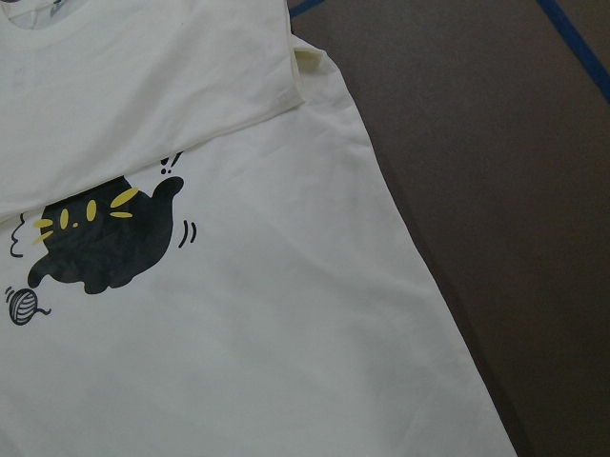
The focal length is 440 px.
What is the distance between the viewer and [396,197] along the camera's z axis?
0.299 meters

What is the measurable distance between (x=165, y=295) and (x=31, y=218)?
17.1 cm

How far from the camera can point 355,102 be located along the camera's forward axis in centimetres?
33.0

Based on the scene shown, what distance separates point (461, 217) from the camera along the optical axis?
0.281 metres

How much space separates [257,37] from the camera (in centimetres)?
37.4

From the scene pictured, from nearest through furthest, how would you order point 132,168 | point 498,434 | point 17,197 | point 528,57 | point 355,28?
point 498,434
point 528,57
point 355,28
point 132,168
point 17,197

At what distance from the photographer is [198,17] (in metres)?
0.407

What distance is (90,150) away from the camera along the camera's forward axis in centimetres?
39.7

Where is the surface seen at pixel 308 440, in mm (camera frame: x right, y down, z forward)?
(1, 131, 271)

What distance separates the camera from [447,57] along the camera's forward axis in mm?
317

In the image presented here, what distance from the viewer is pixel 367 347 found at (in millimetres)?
275

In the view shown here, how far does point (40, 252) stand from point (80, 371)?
0.386ft

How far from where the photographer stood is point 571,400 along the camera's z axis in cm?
23.6

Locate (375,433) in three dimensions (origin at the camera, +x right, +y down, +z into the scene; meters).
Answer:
(0.041, 0.122, 0.260)

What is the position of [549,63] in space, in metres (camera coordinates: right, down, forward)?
(0.162, -0.109, 0.292)

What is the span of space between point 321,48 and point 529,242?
0.217 meters

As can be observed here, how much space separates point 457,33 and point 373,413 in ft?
0.878

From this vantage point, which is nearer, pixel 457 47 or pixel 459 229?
pixel 459 229

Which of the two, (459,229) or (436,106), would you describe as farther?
(436,106)

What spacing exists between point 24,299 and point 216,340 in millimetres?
191

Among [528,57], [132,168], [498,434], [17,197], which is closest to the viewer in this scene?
[498,434]

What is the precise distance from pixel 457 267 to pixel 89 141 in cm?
33.4

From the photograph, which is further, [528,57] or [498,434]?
[528,57]
